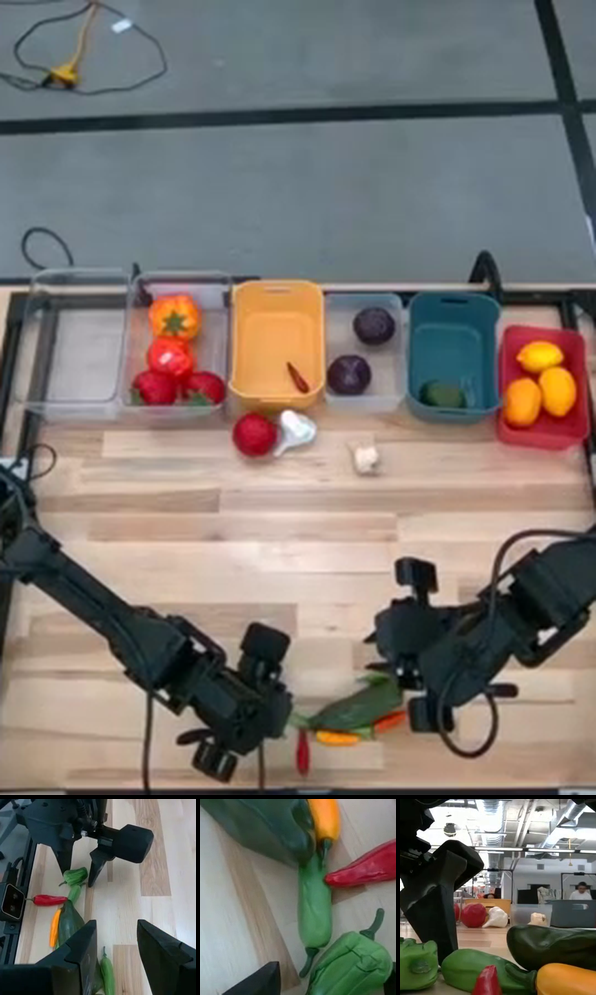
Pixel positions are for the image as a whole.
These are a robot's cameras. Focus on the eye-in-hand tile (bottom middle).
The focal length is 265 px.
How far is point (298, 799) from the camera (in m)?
0.10
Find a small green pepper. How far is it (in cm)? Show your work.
Pixel: (345, 980)
Opposite edges: (328, 947), (370, 994)
Span in the image = √((370 − 328)² + (994 − 947)²) = 63 px
True span ≈ 2.2 cm
Depth = focal length × true span ÷ span in the image = 265 × 2.2 ÷ 63 = 9.3 cm
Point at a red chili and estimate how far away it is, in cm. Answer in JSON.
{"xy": [387, 856], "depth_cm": 11.2}
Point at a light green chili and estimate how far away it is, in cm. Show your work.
Pixel: (315, 910)
Opposite edges: (315, 853), (315, 955)
Span in the image = 955 − 853 = 102 px
True span ≈ 4.2 cm
Depth = focal length × true span ÷ span in the image = 265 × 4.2 ÷ 102 = 10.9 cm
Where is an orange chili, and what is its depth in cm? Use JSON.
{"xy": [321, 810], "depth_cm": 11.1}
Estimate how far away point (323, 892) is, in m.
0.11
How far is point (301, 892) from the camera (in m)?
0.11
